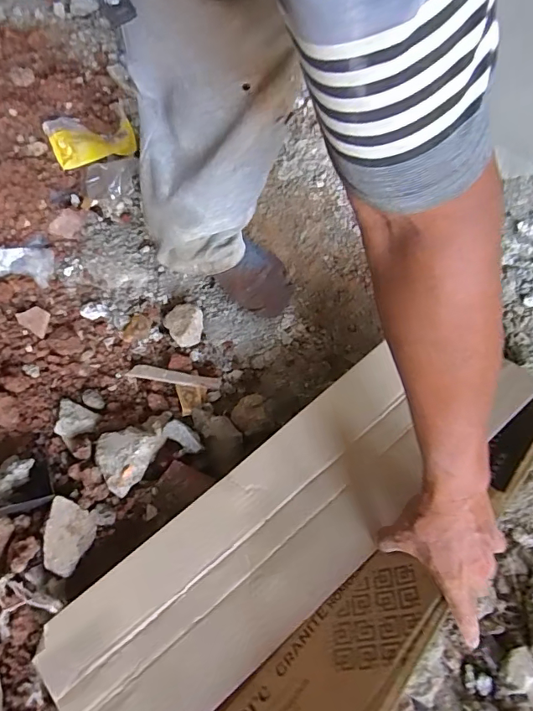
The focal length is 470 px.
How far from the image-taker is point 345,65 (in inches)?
8.38

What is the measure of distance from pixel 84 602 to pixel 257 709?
0.656 feet

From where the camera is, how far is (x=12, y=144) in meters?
0.799

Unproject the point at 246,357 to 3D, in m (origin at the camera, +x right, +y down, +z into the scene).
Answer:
(-0.029, 0.004, 0.693)

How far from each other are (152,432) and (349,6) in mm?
512

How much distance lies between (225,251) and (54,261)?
0.284 m

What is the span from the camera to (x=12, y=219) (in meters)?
0.745

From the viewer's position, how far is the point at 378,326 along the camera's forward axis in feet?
2.392

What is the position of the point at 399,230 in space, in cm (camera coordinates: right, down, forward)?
(7.7, -7.2, 27.5)

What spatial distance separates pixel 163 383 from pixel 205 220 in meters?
0.236

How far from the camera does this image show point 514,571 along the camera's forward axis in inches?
21.49

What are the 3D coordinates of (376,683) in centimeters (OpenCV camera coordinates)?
(9.5, 28.3, 39.2)

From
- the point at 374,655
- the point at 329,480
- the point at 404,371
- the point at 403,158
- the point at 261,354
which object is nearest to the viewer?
the point at 403,158

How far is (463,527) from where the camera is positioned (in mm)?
388

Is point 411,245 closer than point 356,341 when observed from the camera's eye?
Yes

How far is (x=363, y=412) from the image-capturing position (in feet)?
1.834

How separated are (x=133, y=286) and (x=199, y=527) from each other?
397 millimetres

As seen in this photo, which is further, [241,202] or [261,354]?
[261,354]

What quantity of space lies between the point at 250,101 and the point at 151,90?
0.142 metres

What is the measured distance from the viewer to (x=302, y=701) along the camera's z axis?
1.352 ft

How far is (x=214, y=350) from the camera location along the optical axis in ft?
2.294

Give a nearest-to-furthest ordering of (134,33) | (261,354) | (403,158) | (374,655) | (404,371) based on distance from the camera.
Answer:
(403,158) → (404,371) → (374,655) → (134,33) → (261,354)

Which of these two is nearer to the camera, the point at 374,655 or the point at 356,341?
the point at 374,655
